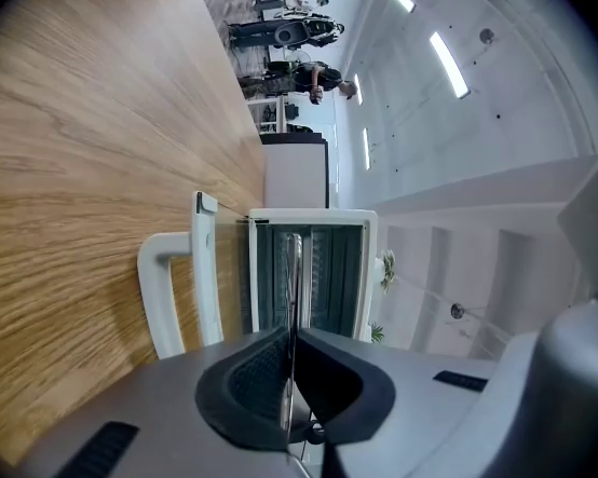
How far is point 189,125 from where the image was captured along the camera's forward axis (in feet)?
0.41

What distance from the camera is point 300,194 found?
597 millimetres

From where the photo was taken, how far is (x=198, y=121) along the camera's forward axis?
13.7 cm

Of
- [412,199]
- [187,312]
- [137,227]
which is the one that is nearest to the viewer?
[137,227]

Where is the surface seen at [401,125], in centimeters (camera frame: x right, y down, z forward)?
(246.3, -273.4, 317.2)

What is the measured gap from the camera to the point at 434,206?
4.034 ft

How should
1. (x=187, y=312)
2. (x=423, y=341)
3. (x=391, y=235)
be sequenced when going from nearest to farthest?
(x=187, y=312), (x=423, y=341), (x=391, y=235)

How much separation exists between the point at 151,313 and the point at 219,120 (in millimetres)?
243

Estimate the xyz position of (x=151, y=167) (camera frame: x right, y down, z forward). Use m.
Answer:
(-0.105, -0.054, 0.087)

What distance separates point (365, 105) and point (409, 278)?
510.7cm

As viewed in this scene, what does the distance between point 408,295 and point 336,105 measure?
19.273ft

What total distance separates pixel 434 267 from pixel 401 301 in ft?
4.23

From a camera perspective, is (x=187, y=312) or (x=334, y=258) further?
(x=334, y=258)

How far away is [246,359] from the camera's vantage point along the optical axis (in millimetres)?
61

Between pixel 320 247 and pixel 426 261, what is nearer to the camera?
pixel 320 247

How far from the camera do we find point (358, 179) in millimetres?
4895

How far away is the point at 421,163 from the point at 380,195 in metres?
1.57

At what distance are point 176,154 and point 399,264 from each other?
439.6 cm

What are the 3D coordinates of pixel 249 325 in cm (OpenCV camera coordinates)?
(-10.6, 18.8, 31.6)

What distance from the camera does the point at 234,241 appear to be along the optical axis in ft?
0.88

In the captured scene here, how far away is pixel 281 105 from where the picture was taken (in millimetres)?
1445

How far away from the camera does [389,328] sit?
3.71 m

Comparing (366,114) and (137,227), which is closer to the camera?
(137,227)
